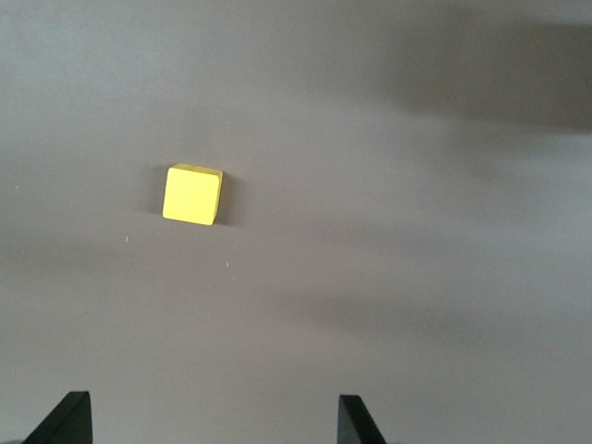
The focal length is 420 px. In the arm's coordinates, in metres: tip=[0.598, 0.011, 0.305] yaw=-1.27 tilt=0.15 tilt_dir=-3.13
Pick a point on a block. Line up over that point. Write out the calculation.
Block: pixel (193, 194)
Going straight down, the gripper lands at: (246, 232)
Error right in the picture ≈ -0.048 m
Error up in the picture ≈ 0.050 m
Picture right, in the arm's axes = (cos(yaw), sin(yaw)) = (cos(-1.27), sin(-1.27)) = (0.296, -0.955)
Picture up, in the arm's axes = (-sin(yaw), cos(yaw)) = (0.955, 0.296)
Move = error right × picture right + error up × picture up = -0.048 × (0.296, -0.955) + 0.050 × (0.955, 0.296) = (0.034, 0.061) m
Goal = tip + move = (0.598, 0.011) + (0.034, 0.061) = (0.632, 0.072) m
Distance to move = √(0.034² + 0.061²) = 0.070 m
Already lined up (within 0.02 m)? 0.070 ≥ 0.02, so no
